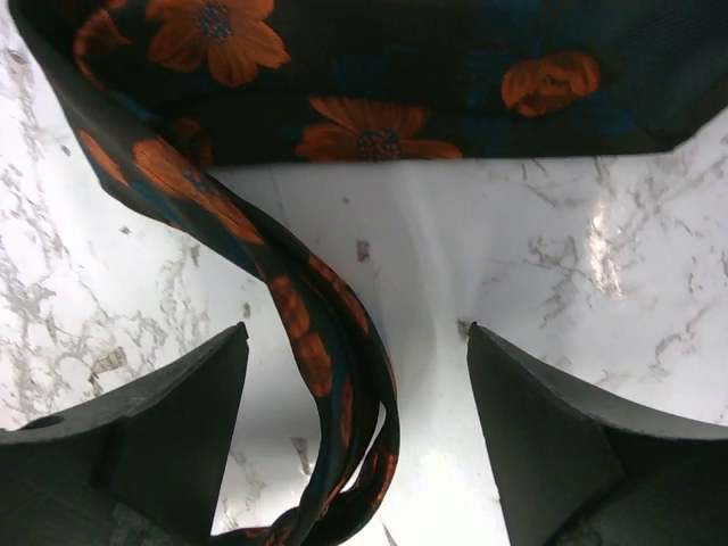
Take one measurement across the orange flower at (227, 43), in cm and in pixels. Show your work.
True size ≈ 3.9 cm
Endpoints: (150, 43), (282, 43)
Size in pixels = 282 − 150 = 132 px
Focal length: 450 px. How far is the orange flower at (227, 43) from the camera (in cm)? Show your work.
Distance = focal length × true size / size in pixels = 450 × 3.9 / 132 = 13.3 cm
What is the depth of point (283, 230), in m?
0.150
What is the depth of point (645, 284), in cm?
13.2
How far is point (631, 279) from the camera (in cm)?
13.2
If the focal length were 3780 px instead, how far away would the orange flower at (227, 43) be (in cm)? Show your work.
Distance = focal length × true size / size in pixels = 3780 × 3.9 / 132 = 111.7 cm
